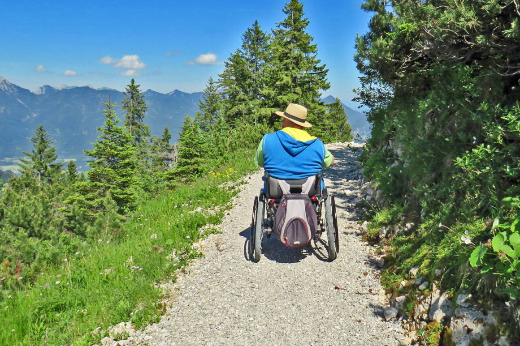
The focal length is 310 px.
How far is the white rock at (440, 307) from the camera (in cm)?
335.2
